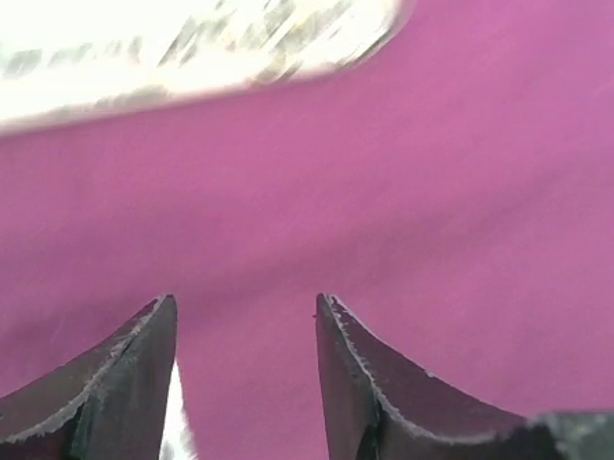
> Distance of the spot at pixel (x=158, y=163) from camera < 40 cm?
yes
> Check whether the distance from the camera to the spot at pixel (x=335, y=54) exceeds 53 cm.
no
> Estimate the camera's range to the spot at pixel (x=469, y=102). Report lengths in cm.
25.6 cm
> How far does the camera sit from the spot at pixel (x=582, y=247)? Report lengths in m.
0.283 m
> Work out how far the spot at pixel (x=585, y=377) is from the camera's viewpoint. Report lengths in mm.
288 mm
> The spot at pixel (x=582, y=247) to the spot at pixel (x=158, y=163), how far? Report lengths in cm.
21.6 cm
